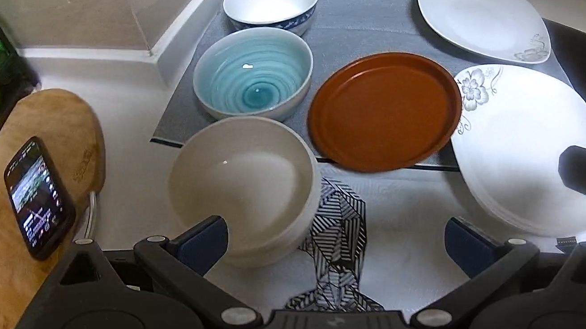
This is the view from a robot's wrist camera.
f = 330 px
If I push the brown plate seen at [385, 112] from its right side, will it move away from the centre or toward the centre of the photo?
toward the centre
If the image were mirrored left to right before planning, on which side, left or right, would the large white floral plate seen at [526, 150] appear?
left
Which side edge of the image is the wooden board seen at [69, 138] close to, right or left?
left
